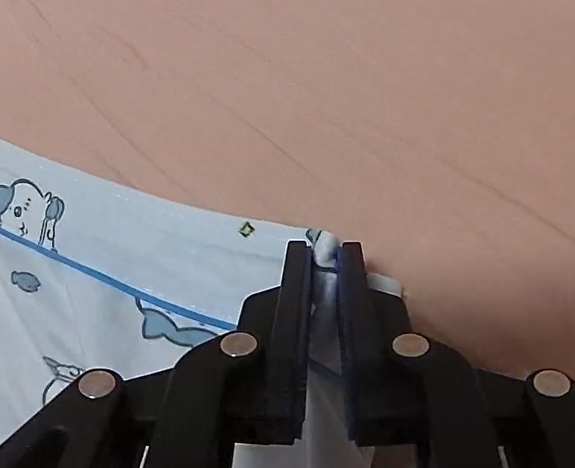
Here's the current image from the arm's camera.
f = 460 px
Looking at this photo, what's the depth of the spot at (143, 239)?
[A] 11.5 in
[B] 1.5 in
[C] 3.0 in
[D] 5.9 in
[D] 5.9 in
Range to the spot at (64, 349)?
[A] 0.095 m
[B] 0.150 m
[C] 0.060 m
[B] 0.150 m
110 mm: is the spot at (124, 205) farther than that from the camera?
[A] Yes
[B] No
[A] Yes
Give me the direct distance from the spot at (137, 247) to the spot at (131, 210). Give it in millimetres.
13 mm
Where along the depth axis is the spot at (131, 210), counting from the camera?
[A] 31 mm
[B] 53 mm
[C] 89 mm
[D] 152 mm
[D] 152 mm
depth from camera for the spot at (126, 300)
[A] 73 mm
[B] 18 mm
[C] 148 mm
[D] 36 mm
[C] 148 mm
